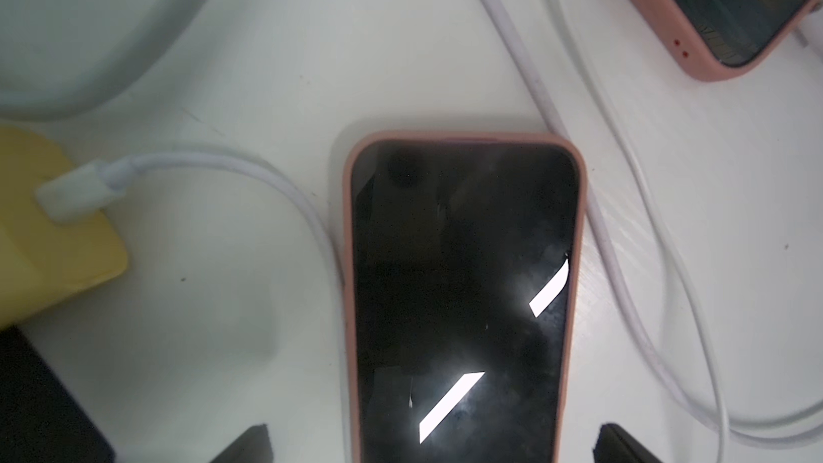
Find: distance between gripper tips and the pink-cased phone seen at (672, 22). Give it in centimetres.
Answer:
13.2 centimetres
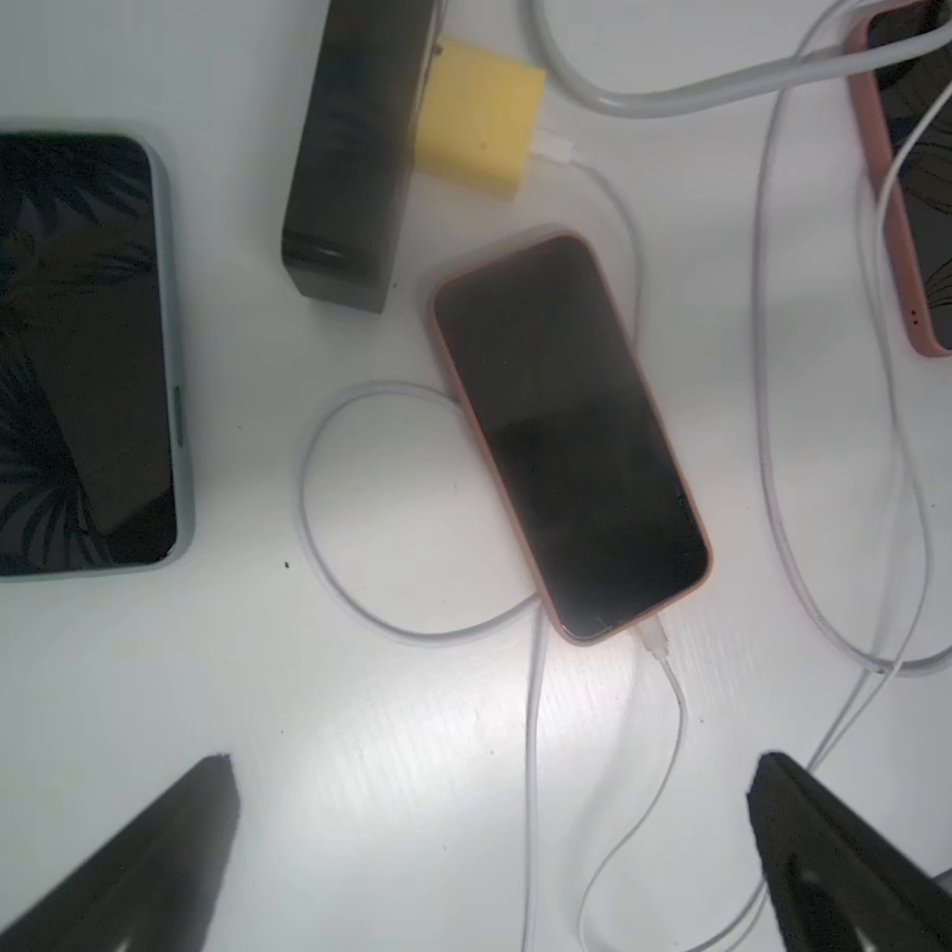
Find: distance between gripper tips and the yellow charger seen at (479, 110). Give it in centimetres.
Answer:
19.9 centimetres
